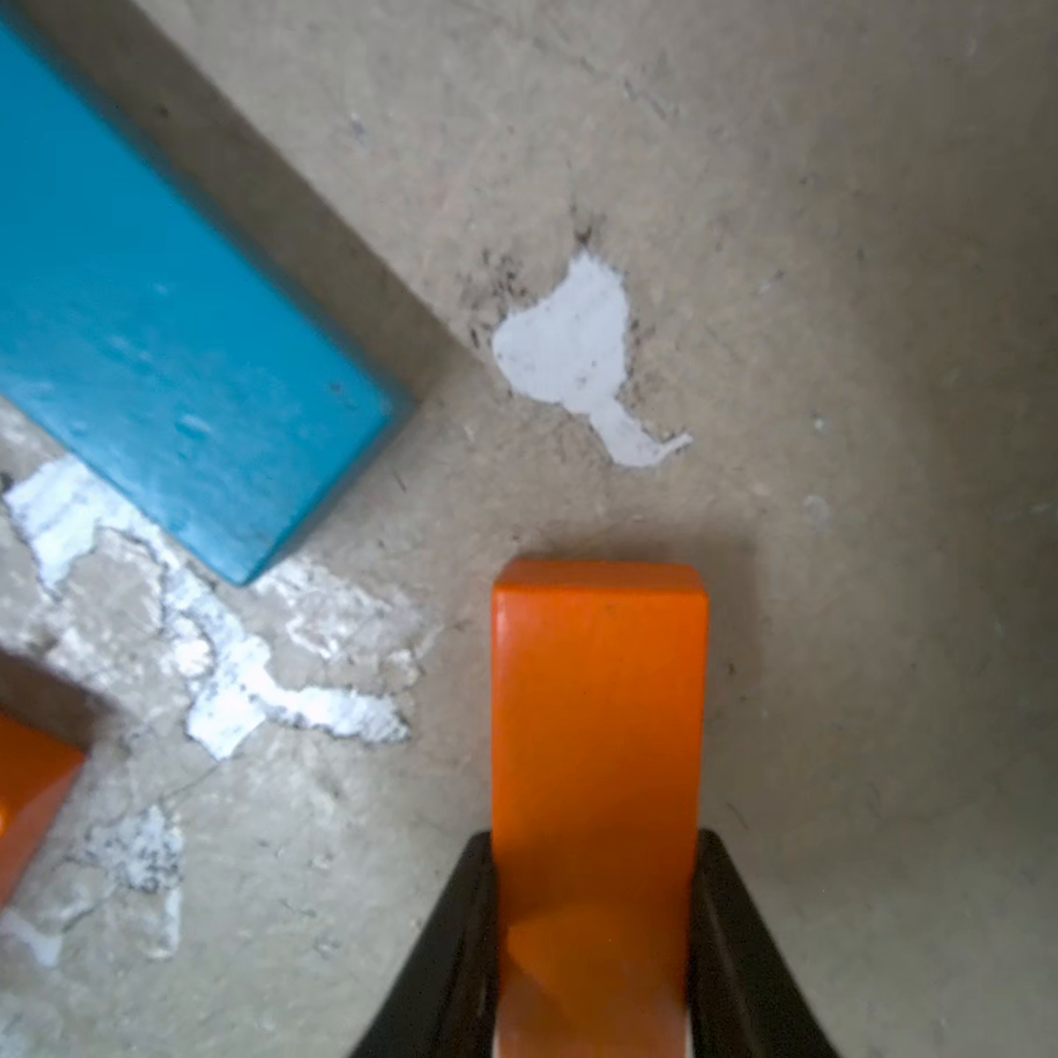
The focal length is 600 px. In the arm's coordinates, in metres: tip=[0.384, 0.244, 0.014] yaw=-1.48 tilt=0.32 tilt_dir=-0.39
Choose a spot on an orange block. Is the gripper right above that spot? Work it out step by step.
Orange block: pixel (600, 629)
Going straight down, the gripper lands at: (590, 865)
Offset right in the image ≈ 0.000 m
Offset up in the image ≈ 0.041 m
Image right, in the arm's axes = (cos(yaw), sin(yaw)) = (cos(-1.48), sin(-1.48)) = (0.091, -0.996)
Image up, in the arm's axes = (-sin(yaw), cos(yaw)) = (0.996, 0.091)
Move = offset right × image right + offset up × image up = 0.000 × (0.091, -0.996) + 0.041 × (0.996, 0.091) = (0.041, 0.004) m
New position = tip + move = (0.384, 0.244) + (0.041, 0.004) = (0.425, 0.248) m
Length of the move = √(0.041² + 0.004²) = 0.041 m
Lined up (within 0.02 m)? 0.041 ≥ 0.02, so no
